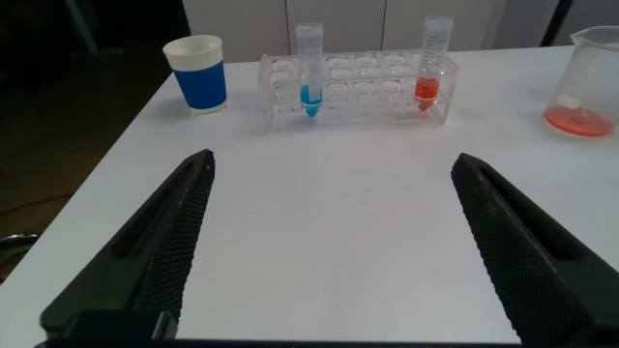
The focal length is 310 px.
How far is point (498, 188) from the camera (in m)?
0.10
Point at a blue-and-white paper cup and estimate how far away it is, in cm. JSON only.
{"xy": [194, 54], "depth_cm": 39.4}
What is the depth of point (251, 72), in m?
0.56
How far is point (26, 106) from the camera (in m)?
2.20
